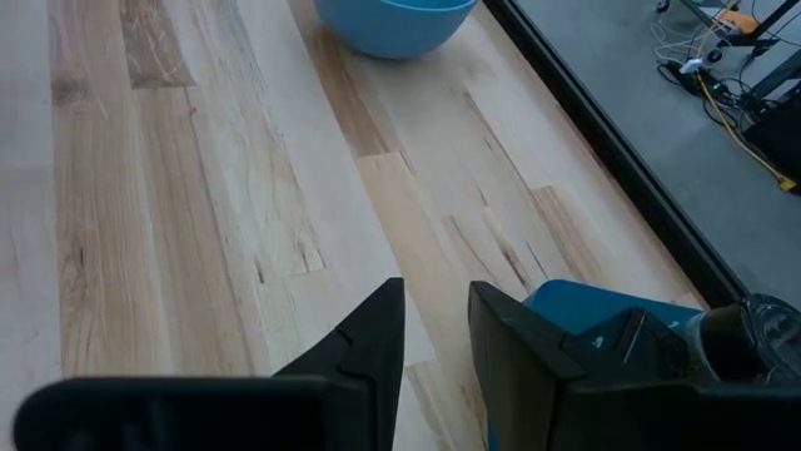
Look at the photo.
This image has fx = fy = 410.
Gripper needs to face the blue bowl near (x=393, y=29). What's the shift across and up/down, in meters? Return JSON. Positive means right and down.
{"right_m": -0.017, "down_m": -0.089}

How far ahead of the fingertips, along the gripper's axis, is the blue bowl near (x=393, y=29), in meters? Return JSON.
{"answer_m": 0.244}

